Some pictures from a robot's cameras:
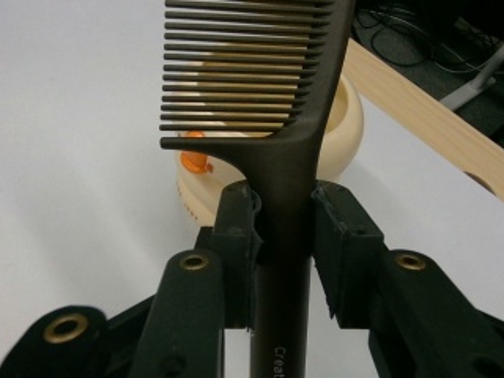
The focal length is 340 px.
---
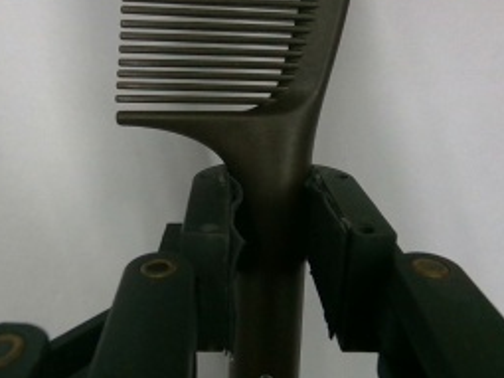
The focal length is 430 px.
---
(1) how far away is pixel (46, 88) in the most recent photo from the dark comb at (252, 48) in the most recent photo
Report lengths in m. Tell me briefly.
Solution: Around 0.080m.
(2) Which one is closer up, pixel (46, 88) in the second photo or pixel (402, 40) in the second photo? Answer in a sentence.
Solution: Pixel (46, 88) in the second photo is nearer.
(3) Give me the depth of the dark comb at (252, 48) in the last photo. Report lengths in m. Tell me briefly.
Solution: 0.076m from the camera.
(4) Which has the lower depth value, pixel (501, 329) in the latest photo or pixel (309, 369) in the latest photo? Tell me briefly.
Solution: Pixel (501, 329) in the latest photo, I think.
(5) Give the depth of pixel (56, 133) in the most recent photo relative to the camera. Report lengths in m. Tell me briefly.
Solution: About 0.128m.
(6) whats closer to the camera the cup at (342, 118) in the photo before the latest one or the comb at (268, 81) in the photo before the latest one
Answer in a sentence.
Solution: That's the comb.
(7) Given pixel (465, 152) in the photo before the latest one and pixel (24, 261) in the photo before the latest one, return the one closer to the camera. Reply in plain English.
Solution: Looks like pixel (24, 261) in the photo before the latest one.
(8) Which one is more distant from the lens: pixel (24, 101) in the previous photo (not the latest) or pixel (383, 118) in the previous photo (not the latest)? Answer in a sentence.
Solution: I think pixel (383, 118) in the previous photo (not the latest).
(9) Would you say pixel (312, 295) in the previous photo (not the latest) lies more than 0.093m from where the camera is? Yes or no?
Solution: yes
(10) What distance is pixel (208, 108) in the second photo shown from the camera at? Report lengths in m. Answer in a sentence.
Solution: I'd say 0.078m.
